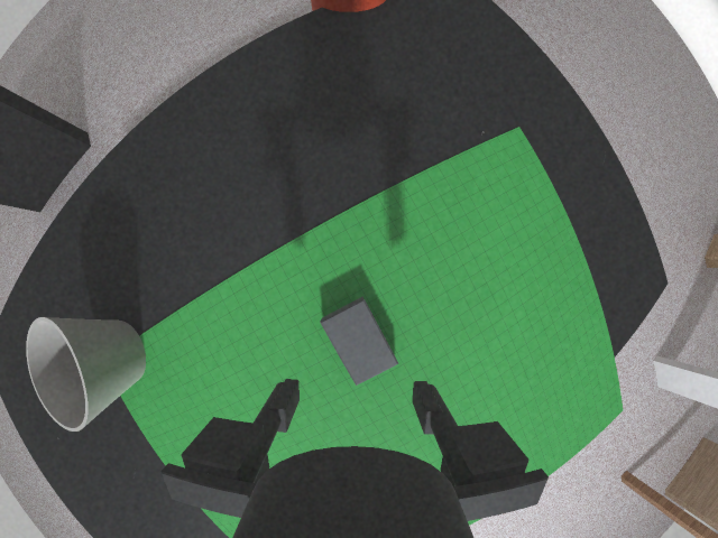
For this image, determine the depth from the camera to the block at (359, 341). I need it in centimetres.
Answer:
Approximately 21.0 cm.
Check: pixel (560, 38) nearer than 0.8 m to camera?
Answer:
No.
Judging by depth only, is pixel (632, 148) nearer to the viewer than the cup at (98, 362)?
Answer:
No.
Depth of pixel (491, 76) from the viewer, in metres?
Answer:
The depth is 0.239 m.
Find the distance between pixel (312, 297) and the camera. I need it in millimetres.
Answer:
It's 231 mm away.
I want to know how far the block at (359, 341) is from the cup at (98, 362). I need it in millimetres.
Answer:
I'd say 200 mm.
